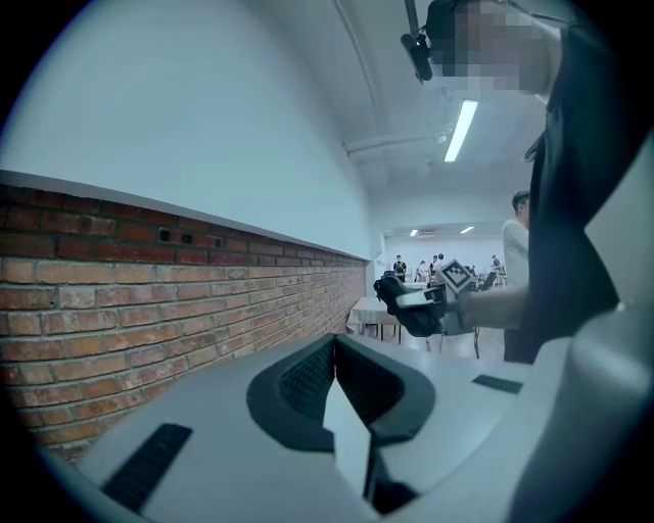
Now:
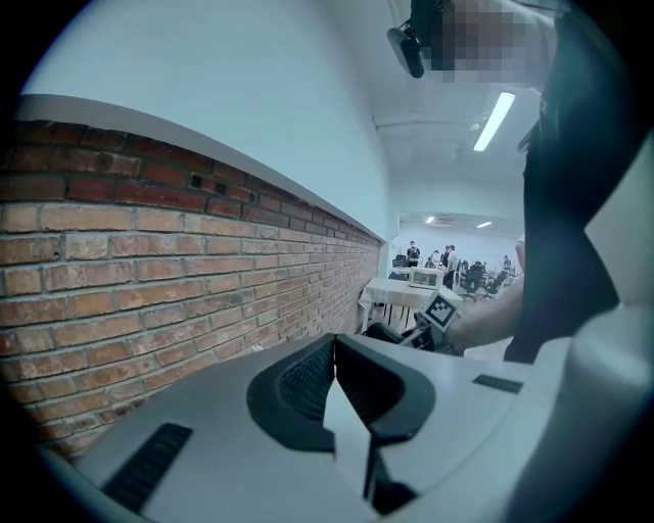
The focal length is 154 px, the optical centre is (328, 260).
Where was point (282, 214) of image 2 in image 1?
[250, 253]
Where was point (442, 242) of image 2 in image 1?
[429, 252]
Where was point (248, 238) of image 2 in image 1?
[217, 281]
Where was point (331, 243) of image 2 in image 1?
[307, 273]
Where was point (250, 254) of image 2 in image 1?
[220, 296]
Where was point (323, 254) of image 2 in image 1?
[299, 285]
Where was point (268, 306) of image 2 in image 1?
[243, 343]
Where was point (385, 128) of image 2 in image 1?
[357, 152]
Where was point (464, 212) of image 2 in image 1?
[444, 222]
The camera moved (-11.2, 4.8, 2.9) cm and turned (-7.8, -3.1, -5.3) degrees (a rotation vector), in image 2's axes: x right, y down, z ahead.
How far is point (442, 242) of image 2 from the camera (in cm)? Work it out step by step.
Match in image 1: (429, 252)
Lens distortion: too large to triangulate
Depth by eye ≈ 464.2 cm
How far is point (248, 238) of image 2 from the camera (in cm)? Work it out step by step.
Match in image 1: (217, 281)
Lens distortion: too large to triangulate
Depth by eye ≈ 50.4 cm
